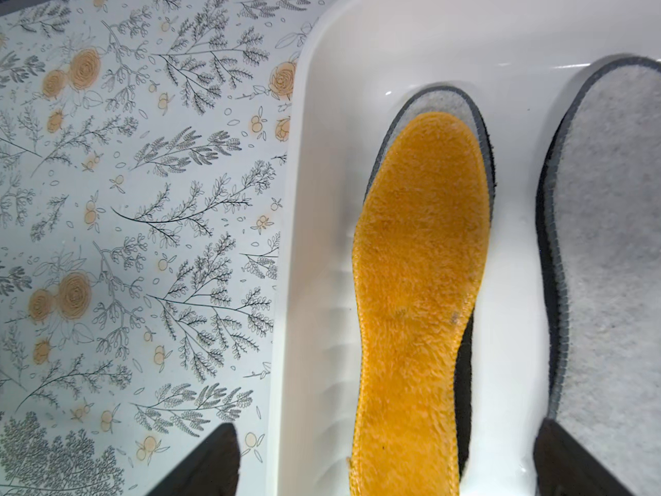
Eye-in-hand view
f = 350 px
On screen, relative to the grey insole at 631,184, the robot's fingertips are lower.
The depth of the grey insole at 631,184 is 0.186 metres.
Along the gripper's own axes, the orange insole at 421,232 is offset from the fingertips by 0.021 metres right, 0.004 metres up and 0.121 metres forward.
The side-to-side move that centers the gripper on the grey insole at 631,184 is 0.132 metres right.
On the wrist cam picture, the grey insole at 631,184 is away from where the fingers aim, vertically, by 0.032 metres up.
